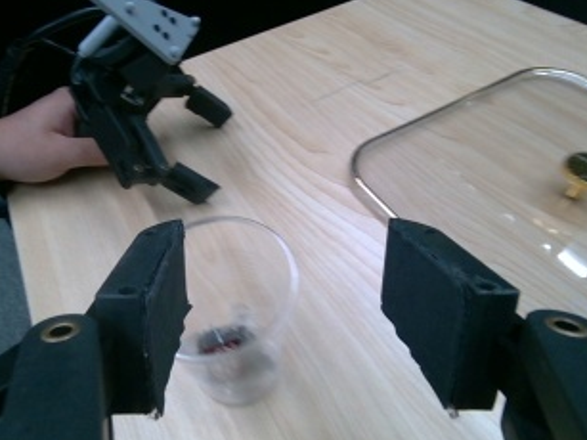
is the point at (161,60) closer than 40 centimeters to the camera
yes

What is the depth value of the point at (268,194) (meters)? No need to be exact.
That's 0.33 meters.

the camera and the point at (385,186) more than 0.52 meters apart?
no

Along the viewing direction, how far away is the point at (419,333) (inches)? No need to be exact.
The point at (419,333) sits about 3 inches away.

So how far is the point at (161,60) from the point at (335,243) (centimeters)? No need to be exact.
17 centimeters or so.

